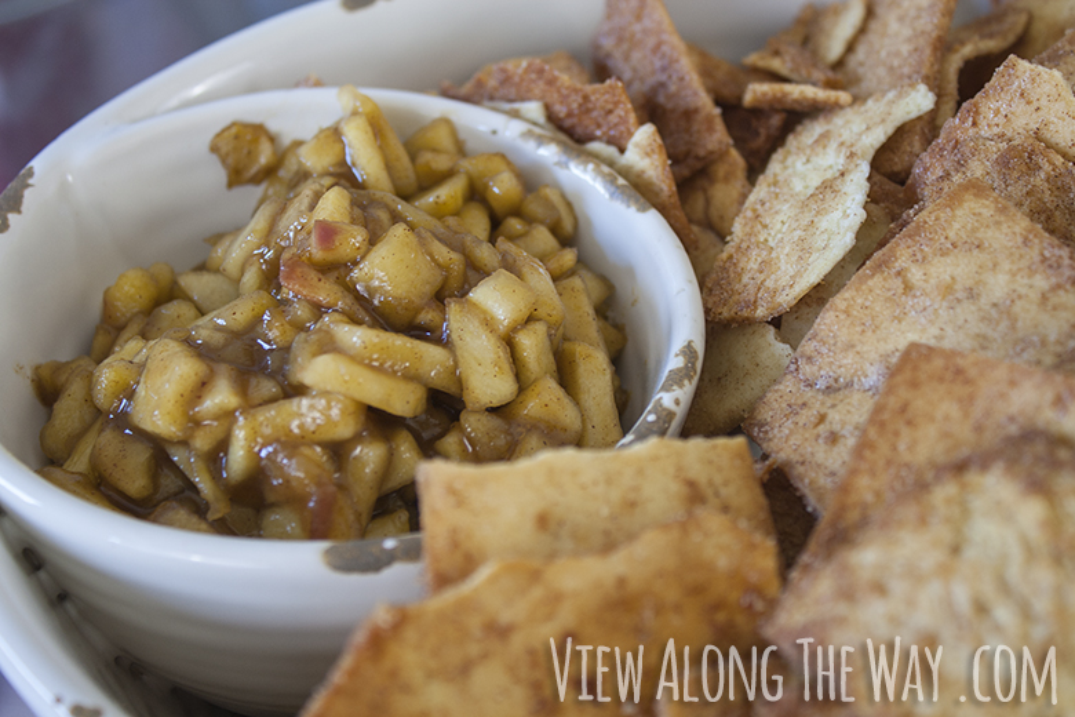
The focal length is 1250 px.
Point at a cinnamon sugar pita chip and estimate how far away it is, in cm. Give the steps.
Position in the image: (579, 501)
Endpoints: (422, 526), (755, 476)
Apparent span = √((755 − 422)² + (526 − 476)²) = 337 px
True span ≈ 4.5 cm
Depth = focal length × true span / apparent span = 1250 × 4.5 / 337 = 16.7 cm
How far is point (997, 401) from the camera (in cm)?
16.5
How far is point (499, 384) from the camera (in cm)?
20.2
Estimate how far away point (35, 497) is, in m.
0.179
